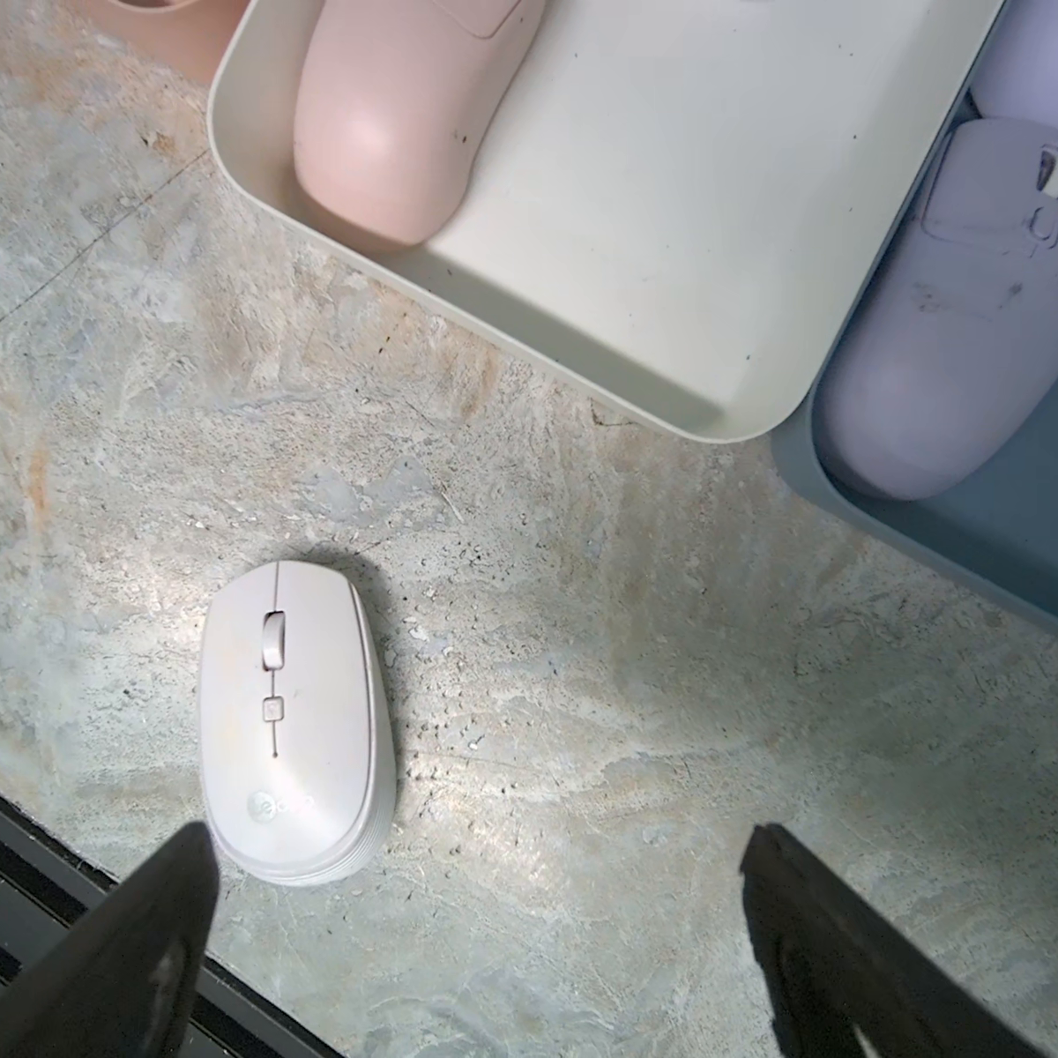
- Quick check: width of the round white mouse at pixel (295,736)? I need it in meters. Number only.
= 0.059
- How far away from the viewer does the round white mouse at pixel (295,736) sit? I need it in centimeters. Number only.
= 18.1
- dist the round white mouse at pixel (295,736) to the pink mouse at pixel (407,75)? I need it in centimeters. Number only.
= 18.9
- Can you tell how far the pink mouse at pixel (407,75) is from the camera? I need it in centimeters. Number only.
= 17.9
